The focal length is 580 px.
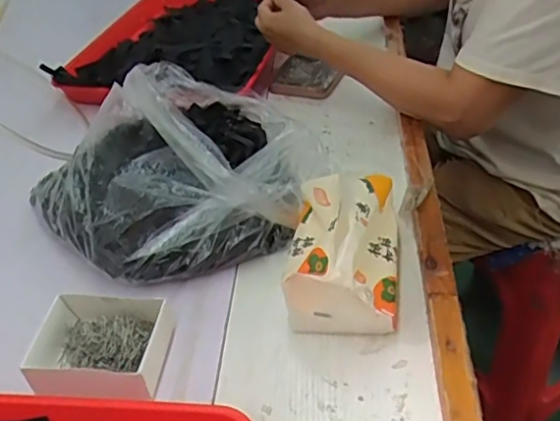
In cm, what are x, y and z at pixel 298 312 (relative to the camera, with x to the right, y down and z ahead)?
(1.5, 8.5, 48.6)

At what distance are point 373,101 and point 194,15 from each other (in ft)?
1.417

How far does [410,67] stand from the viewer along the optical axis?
27.09 inches

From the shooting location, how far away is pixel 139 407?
424 millimetres

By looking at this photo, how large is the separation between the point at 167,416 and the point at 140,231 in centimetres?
19.4

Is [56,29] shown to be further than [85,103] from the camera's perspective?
Yes

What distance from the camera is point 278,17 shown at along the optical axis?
2.486 ft

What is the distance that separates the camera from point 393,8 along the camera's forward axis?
1107 mm

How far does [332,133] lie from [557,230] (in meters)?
0.354

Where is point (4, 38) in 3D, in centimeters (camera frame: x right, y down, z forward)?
(-57.3, -35.7, 121.2)

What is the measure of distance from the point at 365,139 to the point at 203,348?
0.384 meters

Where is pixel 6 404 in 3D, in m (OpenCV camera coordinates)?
(-0.205, 0.145, 0.436)

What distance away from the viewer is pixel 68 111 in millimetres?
828

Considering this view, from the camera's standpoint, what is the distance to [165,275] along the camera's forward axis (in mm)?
546

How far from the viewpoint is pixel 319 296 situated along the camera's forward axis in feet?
1.540

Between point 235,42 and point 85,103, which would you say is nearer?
point 85,103

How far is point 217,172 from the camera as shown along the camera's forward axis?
548 mm

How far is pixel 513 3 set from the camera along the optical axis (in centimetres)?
58.0

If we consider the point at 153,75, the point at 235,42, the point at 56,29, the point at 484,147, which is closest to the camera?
the point at 153,75

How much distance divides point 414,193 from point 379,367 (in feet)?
0.648

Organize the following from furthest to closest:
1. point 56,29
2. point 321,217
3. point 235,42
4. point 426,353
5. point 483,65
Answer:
1. point 56,29
2. point 235,42
3. point 483,65
4. point 321,217
5. point 426,353

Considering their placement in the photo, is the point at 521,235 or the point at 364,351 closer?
the point at 364,351

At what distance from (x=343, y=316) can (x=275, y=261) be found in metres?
0.122
